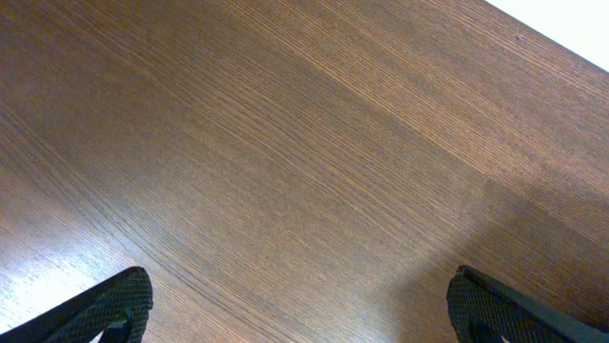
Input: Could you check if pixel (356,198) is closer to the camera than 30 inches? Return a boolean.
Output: True
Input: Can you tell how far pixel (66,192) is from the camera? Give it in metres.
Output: 0.334 metres, roughly.
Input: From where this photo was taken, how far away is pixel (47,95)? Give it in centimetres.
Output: Looks like 33.5 centimetres.
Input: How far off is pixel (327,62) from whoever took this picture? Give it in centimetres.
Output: Its depth is about 31.9 centimetres.
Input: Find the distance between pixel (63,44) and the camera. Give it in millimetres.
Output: Pixel (63,44) sits about 334 millimetres away.
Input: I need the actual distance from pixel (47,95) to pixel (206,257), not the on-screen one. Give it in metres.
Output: It comes to 0.250 metres.
